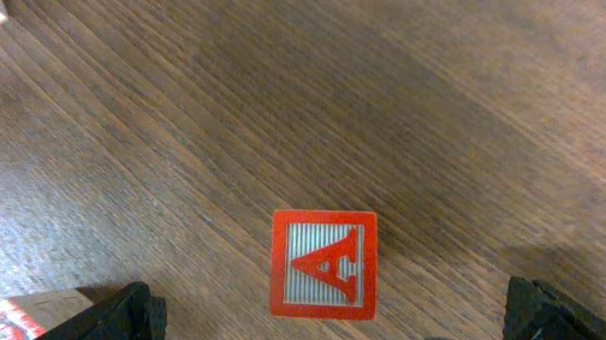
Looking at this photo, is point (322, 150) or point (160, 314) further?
point (322, 150)

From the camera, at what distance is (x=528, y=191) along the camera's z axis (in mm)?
139

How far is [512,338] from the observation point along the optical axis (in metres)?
0.090

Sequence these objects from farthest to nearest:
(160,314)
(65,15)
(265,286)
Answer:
(65,15) > (265,286) > (160,314)

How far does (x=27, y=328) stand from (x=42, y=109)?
0.090m

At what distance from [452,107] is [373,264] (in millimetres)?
74

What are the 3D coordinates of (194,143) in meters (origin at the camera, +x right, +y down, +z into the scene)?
(-0.043, -0.010, 0.154)

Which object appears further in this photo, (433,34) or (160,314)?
(433,34)

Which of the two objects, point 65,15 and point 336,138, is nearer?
point 336,138

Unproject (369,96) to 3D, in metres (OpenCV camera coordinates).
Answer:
(0.026, -0.029, 0.151)

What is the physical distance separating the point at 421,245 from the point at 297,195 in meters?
0.048

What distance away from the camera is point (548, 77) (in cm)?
14.6

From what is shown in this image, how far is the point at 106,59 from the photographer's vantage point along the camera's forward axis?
0.165 m

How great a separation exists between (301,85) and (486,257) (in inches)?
3.69

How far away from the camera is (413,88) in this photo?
0.150 metres

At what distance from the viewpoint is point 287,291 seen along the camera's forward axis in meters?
0.109

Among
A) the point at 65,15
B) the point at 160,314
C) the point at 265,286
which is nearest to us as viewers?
the point at 160,314

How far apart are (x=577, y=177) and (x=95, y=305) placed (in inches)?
6.09

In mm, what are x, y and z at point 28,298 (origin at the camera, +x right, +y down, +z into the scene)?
(-86, 40, 124)

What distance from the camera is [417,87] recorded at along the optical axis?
0.150 meters

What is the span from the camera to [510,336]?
0.092 m

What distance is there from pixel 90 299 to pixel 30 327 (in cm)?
3.0

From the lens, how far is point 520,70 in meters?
0.148
